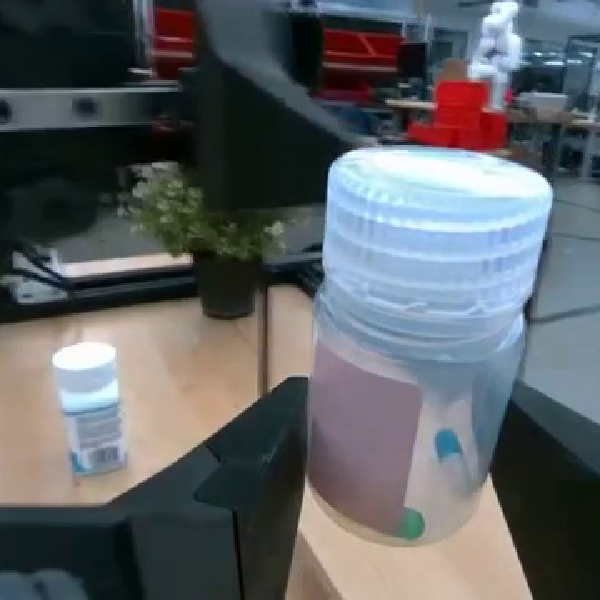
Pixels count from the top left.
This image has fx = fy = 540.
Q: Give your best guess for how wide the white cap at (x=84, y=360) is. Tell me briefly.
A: Looks like 0.039 metres.
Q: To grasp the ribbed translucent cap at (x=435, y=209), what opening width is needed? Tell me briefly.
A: That'd be about 0.031 metres.
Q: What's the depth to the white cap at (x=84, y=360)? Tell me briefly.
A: Its depth is about 0.360 metres.
